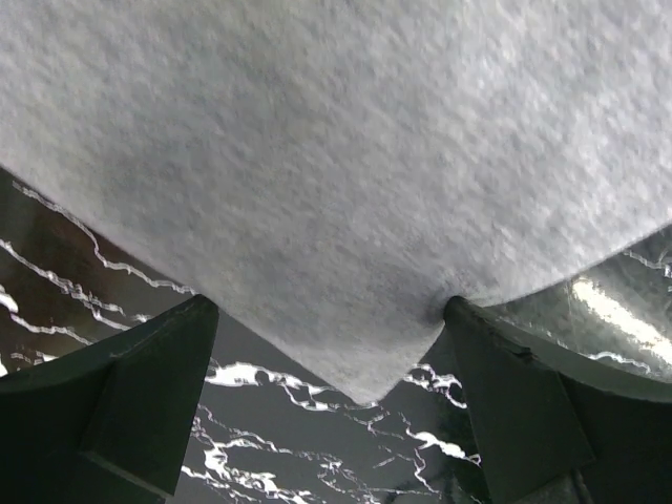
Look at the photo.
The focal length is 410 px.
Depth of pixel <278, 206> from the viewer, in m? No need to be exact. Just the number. 0.13
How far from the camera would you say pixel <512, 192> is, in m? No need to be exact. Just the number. 0.12
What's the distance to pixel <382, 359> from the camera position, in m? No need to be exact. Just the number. 0.17
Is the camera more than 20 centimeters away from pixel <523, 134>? no
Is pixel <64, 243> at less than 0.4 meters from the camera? yes
